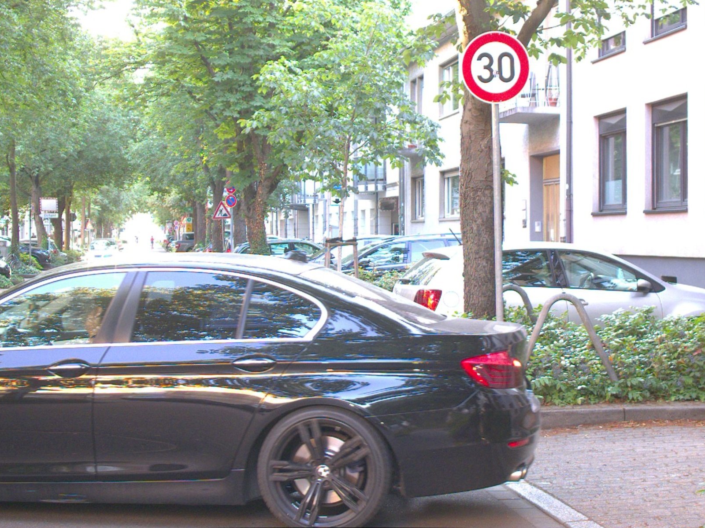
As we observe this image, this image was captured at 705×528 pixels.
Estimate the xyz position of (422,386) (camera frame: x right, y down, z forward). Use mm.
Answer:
(355, 614, 7638)

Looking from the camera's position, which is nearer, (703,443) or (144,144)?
(703,443)

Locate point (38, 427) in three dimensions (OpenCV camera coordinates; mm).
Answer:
(-1625, 842, 7796)

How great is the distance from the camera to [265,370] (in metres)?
7.40

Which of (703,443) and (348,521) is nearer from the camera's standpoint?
(348,521)

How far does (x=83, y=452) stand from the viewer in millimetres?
7739

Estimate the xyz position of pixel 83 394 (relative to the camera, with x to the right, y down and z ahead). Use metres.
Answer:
(-1.38, 0.67, 7.74)

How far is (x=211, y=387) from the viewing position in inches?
302

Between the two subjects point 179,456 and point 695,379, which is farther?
point 695,379

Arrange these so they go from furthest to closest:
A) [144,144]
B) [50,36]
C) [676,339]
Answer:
[144,144] → [50,36] → [676,339]

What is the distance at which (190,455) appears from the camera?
7710 mm

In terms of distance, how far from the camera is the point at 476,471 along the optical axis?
25.1 ft

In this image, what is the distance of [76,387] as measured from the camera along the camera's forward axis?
7.78m

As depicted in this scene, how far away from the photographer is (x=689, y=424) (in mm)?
11861

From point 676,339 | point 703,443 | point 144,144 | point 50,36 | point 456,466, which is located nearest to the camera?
point 456,466

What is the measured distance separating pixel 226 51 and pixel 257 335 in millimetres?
31449

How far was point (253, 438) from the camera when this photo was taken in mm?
7634

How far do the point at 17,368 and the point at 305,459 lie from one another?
1.59 metres

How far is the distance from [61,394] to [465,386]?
2.07m

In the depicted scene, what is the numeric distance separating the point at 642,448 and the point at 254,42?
27043mm

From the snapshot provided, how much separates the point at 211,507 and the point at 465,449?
133 centimetres

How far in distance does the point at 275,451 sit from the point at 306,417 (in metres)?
0.24

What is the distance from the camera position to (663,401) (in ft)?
40.7
